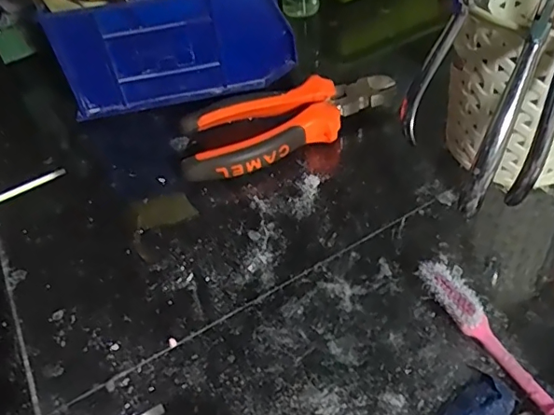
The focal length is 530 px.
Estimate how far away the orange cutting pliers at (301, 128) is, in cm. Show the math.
Edge pixels: (181, 161), (395, 91)
Physical size across the view ≈ 15.4 cm
Apparent size = √((395 − 181)² + (161 − 91)²) = 225 px
Distance = focal length × physical size / apparent size = 530 × 15.4 / 225 = 36.3 cm
